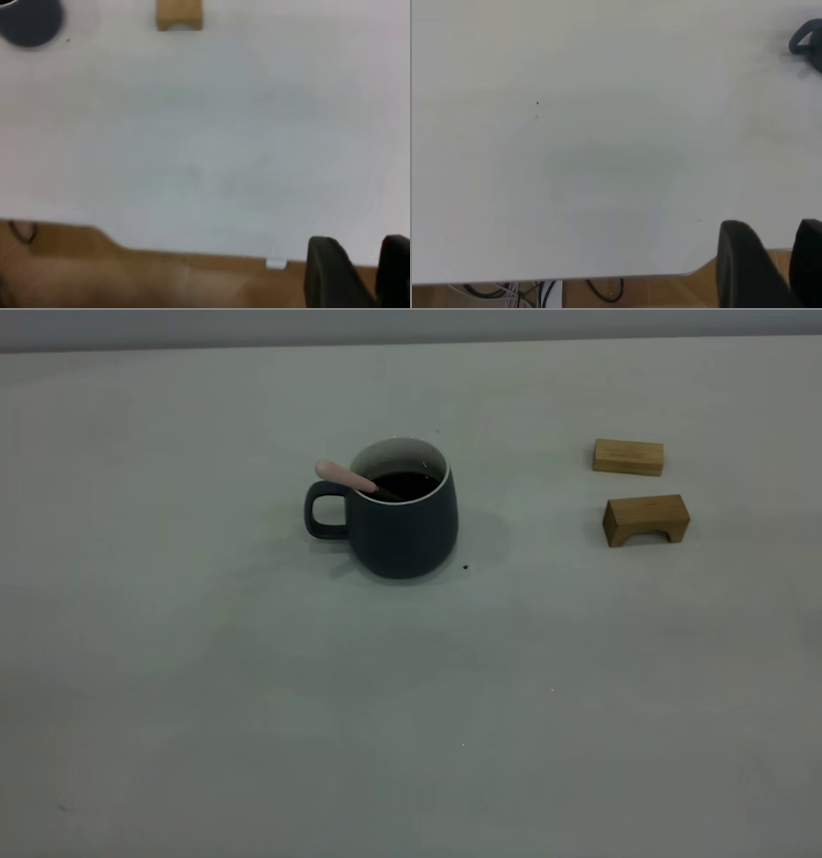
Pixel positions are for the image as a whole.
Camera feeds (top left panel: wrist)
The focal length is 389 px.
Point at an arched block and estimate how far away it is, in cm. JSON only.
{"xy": [179, 14], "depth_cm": 51.0}
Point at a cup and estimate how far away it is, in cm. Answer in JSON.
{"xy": [31, 22], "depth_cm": 53.3}
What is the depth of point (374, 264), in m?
0.447
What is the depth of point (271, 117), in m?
0.498
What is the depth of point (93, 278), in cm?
97.0
